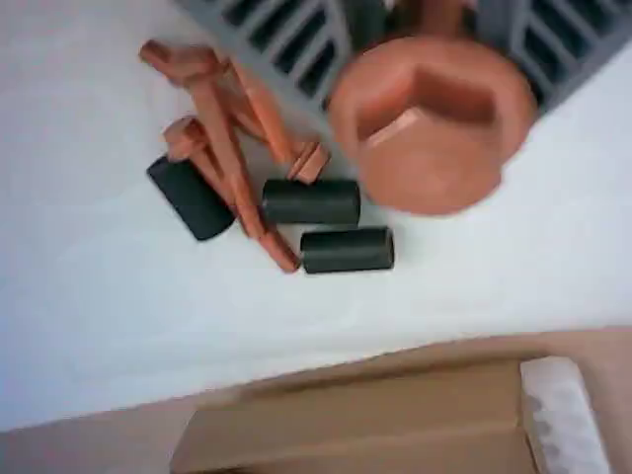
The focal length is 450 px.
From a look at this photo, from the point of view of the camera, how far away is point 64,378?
26.7cm

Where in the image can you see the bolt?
(429, 134)

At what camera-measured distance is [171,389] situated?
0.876 feet

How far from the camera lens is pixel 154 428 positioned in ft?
0.874

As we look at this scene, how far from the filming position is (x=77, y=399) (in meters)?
0.268

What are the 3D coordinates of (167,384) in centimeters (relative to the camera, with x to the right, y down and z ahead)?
(-8.2, 9.1, 26.7)

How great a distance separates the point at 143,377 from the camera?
266 mm

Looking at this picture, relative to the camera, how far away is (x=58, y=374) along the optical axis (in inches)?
10.50

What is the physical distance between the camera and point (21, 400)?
267 millimetres

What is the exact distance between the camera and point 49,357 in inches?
10.45
